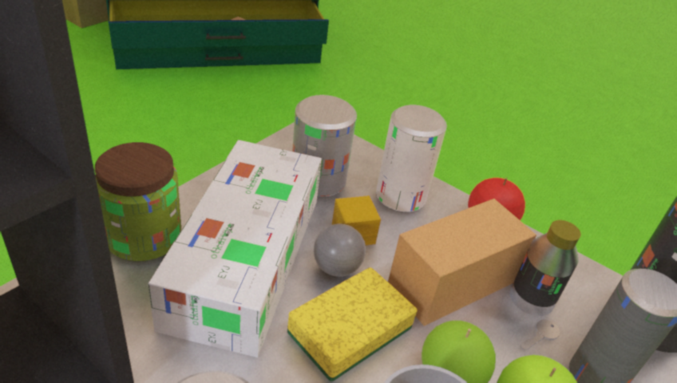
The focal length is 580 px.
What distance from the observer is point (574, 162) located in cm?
205.8

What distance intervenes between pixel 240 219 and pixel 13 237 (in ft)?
0.66

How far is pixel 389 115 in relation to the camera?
2159mm

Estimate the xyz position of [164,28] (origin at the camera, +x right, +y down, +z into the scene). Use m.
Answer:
(-0.616, -0.579, 2.073)

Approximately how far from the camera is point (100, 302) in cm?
42.1

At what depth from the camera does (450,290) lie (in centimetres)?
58.4

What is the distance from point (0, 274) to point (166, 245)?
1.00m

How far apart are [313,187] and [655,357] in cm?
40.5

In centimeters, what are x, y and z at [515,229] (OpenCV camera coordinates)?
(18.8, 4.0, 62.0)

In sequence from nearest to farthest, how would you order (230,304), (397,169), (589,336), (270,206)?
(230,304)
(589,336)
(270,206)
(397,169)

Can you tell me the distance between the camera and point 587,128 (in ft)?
7.38

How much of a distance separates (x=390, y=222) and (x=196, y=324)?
281mm

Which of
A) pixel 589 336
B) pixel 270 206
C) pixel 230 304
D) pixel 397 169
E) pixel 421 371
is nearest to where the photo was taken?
pixel 421 371

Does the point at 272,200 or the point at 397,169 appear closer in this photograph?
the point at 272,200

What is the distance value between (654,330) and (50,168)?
1.555 ft

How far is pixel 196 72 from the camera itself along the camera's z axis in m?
2.24

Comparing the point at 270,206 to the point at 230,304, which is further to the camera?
the point at 270,206

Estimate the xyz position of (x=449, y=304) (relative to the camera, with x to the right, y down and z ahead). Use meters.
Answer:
(0.114, 0.117, 0.603)

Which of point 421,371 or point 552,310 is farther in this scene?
point 552,310

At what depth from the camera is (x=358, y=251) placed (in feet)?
2.01

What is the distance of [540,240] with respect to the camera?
60.0 centimetres

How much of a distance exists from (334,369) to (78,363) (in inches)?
8.83

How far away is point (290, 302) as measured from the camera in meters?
0.61
